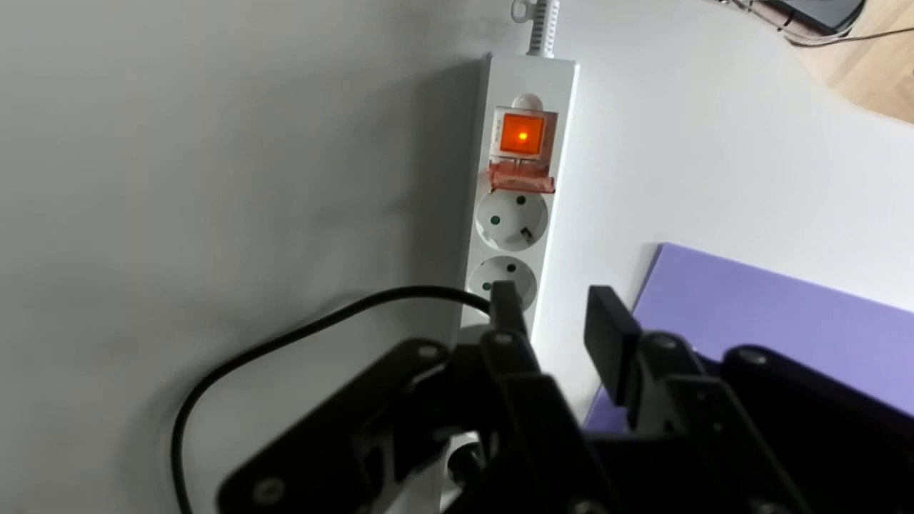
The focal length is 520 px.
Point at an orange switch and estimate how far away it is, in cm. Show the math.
Location: (522, 127)
Opposite edges: (502, 132), (541, 137)
Size in the image = sqrt((541 - 502)^2 + (137 - 132)^2) = 39 px
Physical size: about 2.2 cm
Depth = focal length * physical size / size in the image = 520 * 2.2 / 39 = 29.3 cm
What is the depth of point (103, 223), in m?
0.324
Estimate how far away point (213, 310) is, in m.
0.344
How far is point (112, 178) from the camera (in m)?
0.316
